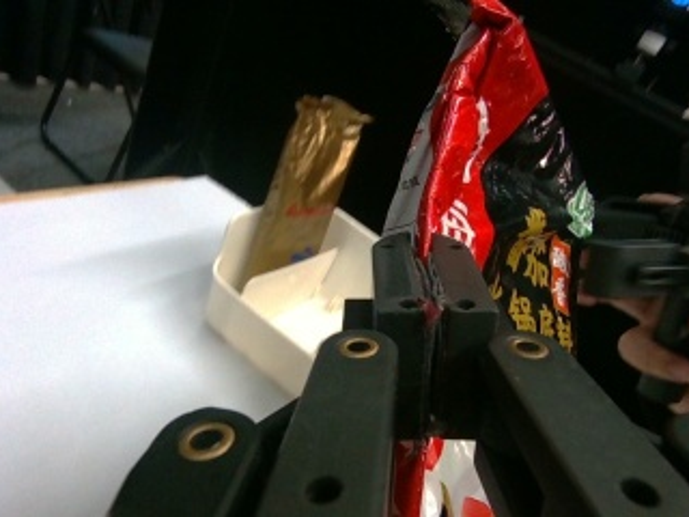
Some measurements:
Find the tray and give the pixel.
column 240, row 313
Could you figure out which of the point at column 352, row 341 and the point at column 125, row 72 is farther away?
the point at column 125, row 72
